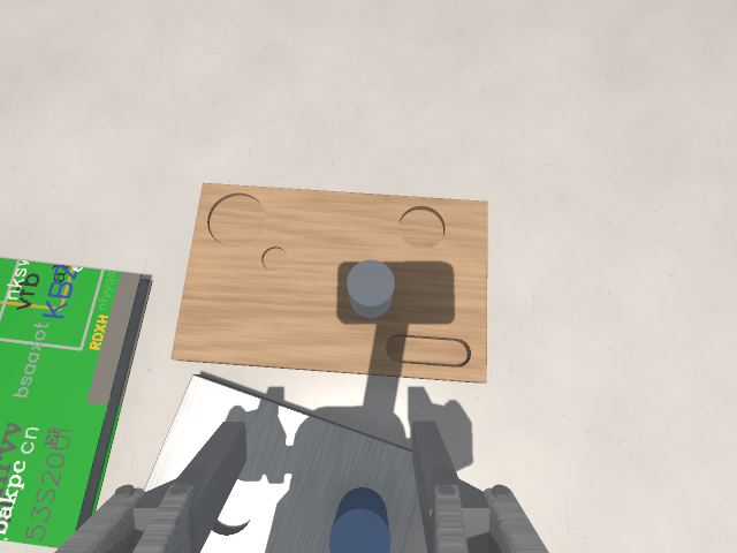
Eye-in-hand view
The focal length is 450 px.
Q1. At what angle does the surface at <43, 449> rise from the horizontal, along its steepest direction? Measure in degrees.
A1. 0

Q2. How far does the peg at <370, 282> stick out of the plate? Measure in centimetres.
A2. 3.5

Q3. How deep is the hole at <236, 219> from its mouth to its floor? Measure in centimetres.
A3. 0.3

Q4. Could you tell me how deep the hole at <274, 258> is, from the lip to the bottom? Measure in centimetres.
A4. 0.3

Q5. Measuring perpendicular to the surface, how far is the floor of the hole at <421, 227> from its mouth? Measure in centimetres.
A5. 0.5

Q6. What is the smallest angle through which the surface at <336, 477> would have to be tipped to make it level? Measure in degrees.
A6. 0

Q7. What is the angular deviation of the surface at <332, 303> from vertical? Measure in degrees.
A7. 90

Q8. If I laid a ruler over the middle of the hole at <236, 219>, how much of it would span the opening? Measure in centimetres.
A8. 3.4

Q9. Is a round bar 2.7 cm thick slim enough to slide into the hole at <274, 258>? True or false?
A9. False

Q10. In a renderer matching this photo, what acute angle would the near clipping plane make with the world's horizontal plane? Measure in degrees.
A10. 15

